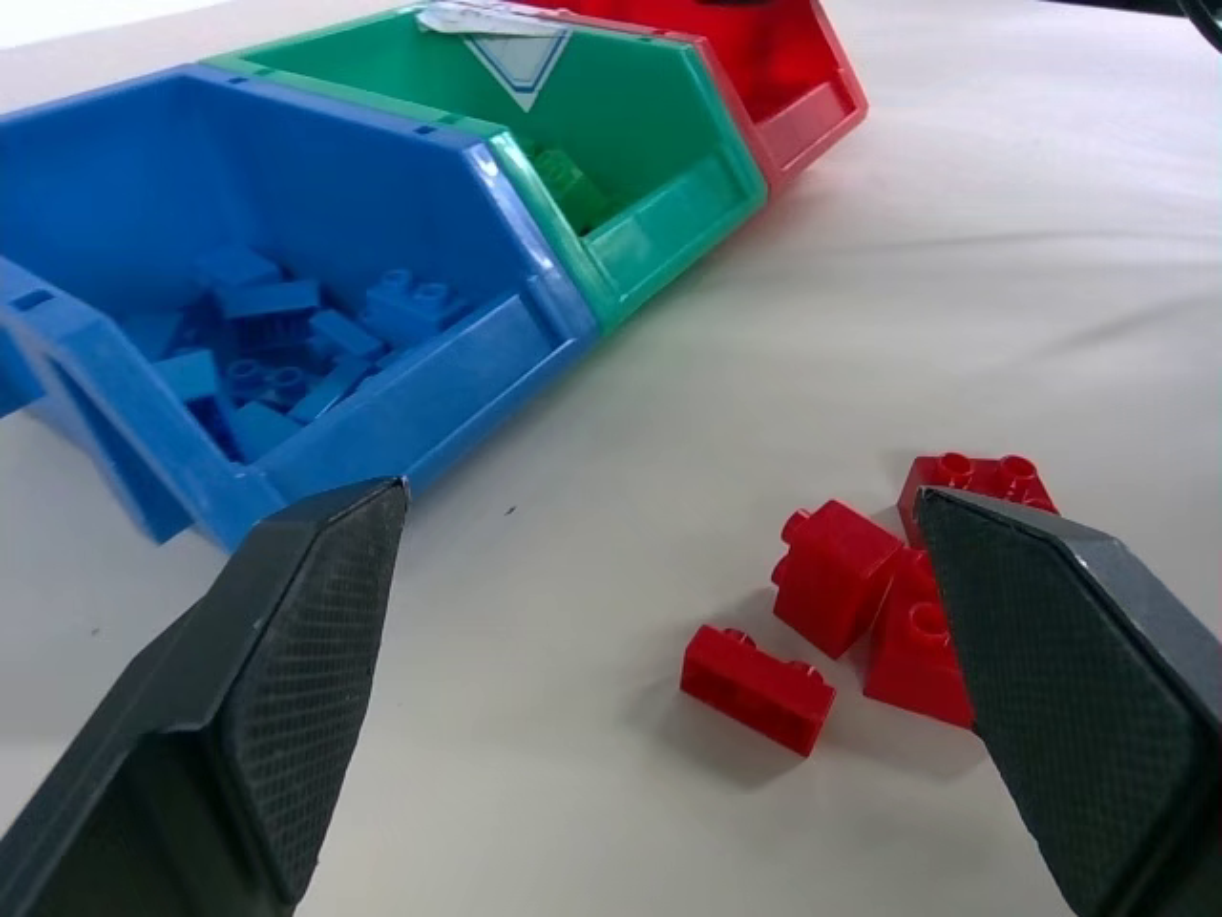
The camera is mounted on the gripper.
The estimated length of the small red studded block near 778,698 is 32mm.
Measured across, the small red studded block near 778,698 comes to 16mm.
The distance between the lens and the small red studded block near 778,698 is 160mm.
